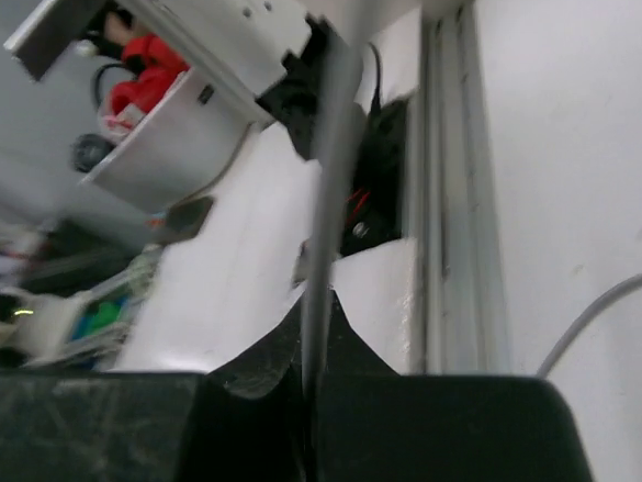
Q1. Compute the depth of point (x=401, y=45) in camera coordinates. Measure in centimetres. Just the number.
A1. 57.5

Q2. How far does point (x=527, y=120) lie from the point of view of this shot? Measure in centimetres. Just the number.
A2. 35.6

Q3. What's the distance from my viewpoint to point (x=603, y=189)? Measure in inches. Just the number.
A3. 10.8

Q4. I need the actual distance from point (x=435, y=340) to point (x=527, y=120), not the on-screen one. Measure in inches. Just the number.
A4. 8.0

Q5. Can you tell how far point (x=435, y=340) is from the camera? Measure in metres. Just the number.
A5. 0.301

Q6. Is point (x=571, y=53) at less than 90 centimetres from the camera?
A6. yes

